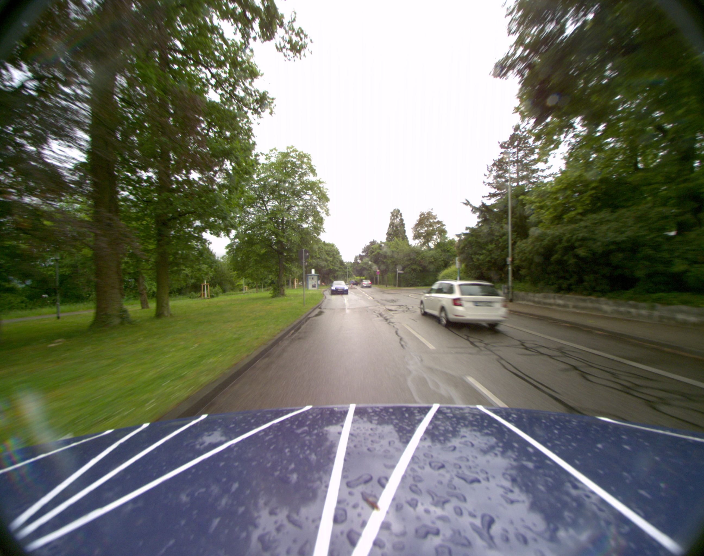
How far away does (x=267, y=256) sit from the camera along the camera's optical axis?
21.5 m

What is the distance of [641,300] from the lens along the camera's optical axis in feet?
27.0

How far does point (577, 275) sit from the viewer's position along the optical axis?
11.5 meters

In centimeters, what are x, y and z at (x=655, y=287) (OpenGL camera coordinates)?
(996, -23, -815)

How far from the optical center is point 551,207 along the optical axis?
41.1ft

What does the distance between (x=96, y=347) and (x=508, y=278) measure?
19.8 metres

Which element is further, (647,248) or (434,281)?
(434,281)

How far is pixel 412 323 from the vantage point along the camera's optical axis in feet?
29.4

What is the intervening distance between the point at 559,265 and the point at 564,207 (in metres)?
2.66

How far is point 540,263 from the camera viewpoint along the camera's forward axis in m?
11.5

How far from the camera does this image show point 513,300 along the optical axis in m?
5.46

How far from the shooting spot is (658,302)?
7.64 meters

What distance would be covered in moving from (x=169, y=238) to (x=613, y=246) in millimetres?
17546

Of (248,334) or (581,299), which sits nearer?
(248,334)

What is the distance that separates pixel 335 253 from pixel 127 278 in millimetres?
52685

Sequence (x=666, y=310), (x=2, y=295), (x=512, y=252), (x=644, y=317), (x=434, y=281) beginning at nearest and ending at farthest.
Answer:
(x=2, y=295) < (x=666, y=310) < (x=644, y=317) < (x=512, y=252) < (x=434, y=281)

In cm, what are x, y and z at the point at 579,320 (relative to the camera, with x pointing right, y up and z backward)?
(856, -149, -937)

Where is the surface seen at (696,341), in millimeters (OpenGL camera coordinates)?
(8641, -1524, -6233)

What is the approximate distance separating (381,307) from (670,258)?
10.8 m

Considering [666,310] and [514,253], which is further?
[514,253]

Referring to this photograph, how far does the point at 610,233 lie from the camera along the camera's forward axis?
897 centimetres

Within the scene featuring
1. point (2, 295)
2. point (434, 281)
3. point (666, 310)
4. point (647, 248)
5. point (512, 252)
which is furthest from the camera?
point (434, 281)

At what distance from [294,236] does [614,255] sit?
20.8 meters
